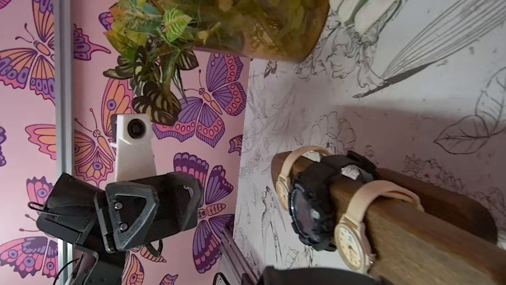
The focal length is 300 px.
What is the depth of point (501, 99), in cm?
19.8
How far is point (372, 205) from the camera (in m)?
0.186
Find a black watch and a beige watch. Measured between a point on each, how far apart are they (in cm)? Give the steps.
Black watch: pixel (309, 200), depth ≈ 22.7 cm
Beige watch: pixel (350, 235), depth ≈ 19.5 cm
Difference across the image ≈ 2.9 cm
Depth difference = 22.7 - 19.5 = 3.2 cm
Straight-line distance = √(difference across the image² + depth difference²) = √(2.9² + 3.2²) = 4.3 cm
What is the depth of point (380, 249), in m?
0.181
